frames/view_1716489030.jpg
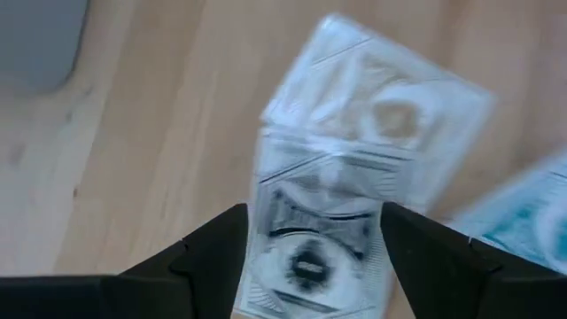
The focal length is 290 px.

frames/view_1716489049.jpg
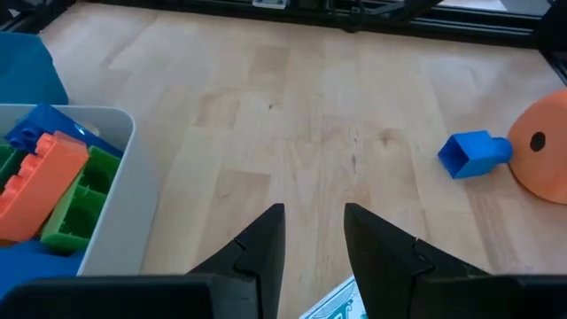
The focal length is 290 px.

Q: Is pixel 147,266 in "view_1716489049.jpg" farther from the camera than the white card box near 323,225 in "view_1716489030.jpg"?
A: yes
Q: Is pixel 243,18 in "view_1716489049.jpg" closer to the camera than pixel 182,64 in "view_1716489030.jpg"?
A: no
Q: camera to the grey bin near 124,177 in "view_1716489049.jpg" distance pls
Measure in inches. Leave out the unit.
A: 6.8
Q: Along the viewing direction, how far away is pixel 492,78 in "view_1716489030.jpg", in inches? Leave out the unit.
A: 6.0
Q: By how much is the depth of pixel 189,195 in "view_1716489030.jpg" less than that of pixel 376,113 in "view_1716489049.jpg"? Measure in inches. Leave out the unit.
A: 6.4
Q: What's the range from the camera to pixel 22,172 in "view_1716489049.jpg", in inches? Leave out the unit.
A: 6.6
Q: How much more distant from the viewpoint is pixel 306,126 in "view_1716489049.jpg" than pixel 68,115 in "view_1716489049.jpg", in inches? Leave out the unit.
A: 4.3
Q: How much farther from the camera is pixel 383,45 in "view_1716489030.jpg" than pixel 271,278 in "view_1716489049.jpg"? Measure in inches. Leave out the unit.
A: 2.7
